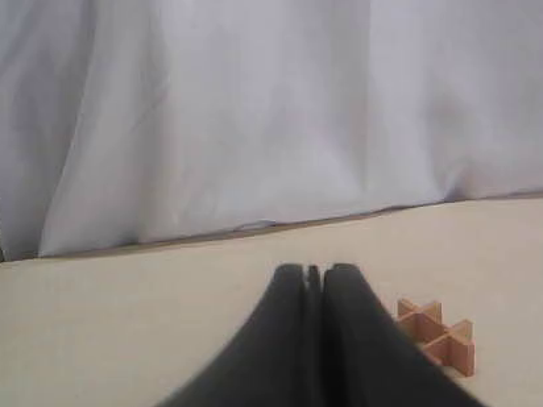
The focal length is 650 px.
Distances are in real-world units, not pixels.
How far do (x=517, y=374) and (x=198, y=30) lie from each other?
1.272 feet

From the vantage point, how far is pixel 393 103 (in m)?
0.643

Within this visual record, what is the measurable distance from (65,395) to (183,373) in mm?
80

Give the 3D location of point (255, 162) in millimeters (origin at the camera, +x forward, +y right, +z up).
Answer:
(653, -16, 41)

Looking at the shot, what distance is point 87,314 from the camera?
22.44 inches

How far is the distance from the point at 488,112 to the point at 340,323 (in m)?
0.621

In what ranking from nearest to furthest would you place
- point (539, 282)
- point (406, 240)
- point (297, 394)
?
1. point (297, 394)
2. point (539, 282)
3. point (406, 240)

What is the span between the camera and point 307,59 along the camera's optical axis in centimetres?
62.7

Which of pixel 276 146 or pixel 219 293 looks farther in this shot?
pixel 276 146

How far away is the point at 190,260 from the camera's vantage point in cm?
64.0

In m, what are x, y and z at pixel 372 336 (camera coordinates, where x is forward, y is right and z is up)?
(0.088, 0.014, -0.018)

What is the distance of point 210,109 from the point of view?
617mm

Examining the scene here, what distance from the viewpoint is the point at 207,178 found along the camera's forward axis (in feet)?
2.131

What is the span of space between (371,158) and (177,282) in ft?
0.753

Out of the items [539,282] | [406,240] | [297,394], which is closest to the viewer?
[297,394]

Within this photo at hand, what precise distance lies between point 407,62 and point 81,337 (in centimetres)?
38.9

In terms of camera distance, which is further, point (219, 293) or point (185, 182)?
point (185, 182)

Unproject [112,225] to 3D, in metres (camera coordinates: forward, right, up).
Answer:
(0.665, -0.157, -0.022)

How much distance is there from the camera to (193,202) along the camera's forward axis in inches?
25.98

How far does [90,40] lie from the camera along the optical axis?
58.9 cm

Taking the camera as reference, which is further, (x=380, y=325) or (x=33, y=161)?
(x=33, y=161)

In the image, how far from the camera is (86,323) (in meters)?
0.555

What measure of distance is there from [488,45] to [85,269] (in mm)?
454
